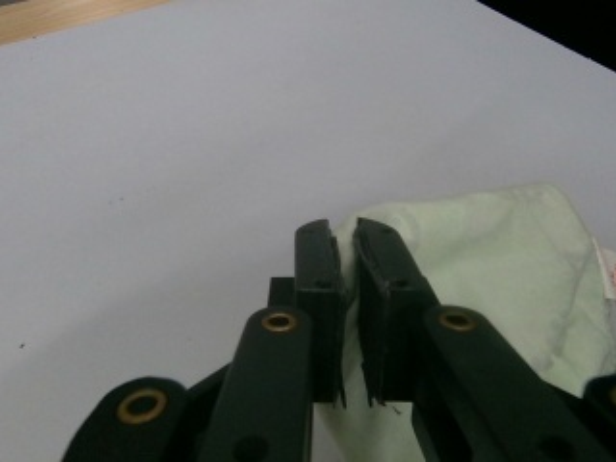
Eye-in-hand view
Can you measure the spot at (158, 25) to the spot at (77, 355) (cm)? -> 27.2
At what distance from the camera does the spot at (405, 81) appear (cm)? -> 33.5
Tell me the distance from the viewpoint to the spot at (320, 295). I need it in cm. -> 7.9
